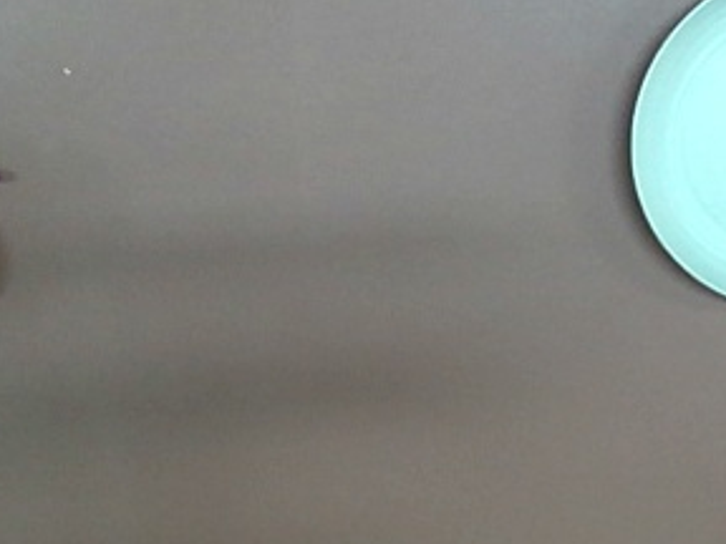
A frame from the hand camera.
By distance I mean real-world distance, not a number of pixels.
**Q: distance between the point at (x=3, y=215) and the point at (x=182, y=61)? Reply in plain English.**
The point at (x=3, y=215) and the point at (x=182, y=61) sit about 0.171 m from each other.

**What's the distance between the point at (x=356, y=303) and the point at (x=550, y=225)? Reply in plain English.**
In the real scene, the point at (x=356, y=303) and the point at (x=550, y=225) are separated by 0.146 m, point to point.

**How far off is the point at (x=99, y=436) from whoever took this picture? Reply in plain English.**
The camera is separated from the point at (x=99, y=436) by 0.743 m.

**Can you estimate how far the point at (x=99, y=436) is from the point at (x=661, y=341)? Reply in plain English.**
The 3D distance between the point at (x=661, y=341) and the point at (x=99, y=436) comes to 0.414 m.

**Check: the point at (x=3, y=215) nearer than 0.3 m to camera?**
No.

